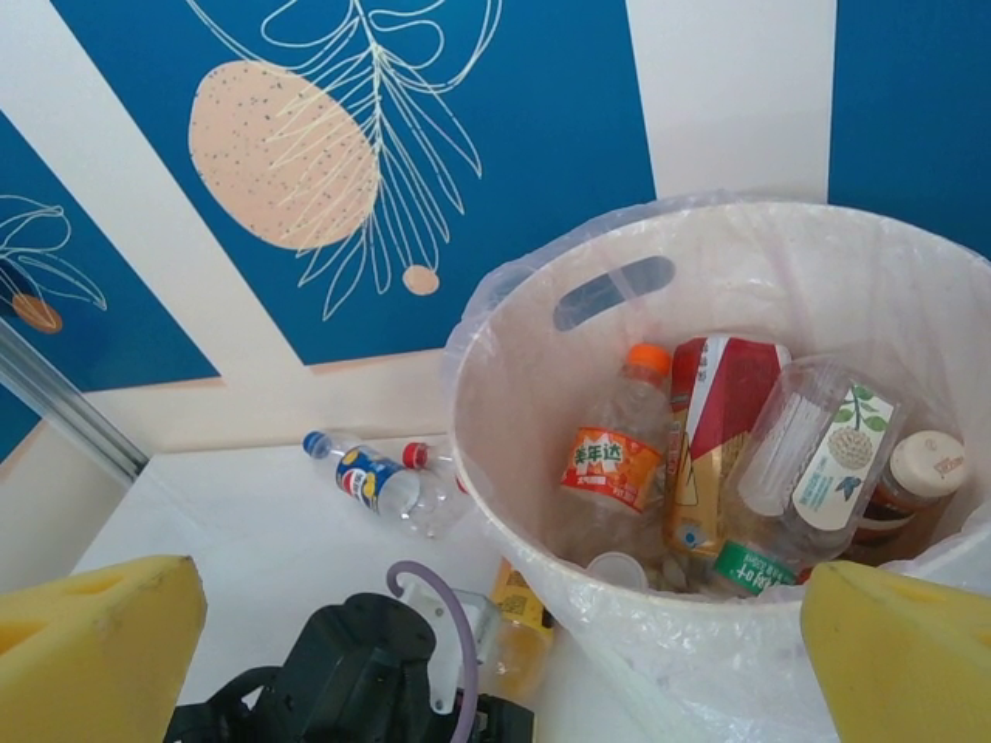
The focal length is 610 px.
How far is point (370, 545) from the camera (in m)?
0.649
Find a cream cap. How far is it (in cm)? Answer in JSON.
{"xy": [914, 482], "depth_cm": 31.3}
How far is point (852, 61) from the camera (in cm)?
39.3
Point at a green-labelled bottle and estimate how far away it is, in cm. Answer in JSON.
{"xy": [829, 455], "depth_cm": 31.6}
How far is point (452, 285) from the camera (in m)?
0.586
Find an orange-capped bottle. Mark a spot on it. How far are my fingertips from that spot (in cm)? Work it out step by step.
Where the fingertips would meet: pixel (501, 589), depth: about 9.4 cm
Orange-capped bottle: pixel (620, 449), depth: about 39.0 cm
Ahead = object depth - fingertip depth = 39.0 - 9.4 = 29.6 cm
Right of the fingertips: about 8.0 cm
Down from the fingertips: about 1.6 cm
Total distance = sqrt(ahead^2 + right^2 + down^2) = sqrt(29.6^2 + 8.0^2 + 1.6^2) = 30.7 cm
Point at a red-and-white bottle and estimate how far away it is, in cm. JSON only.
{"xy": [716, 409], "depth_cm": 37.5}
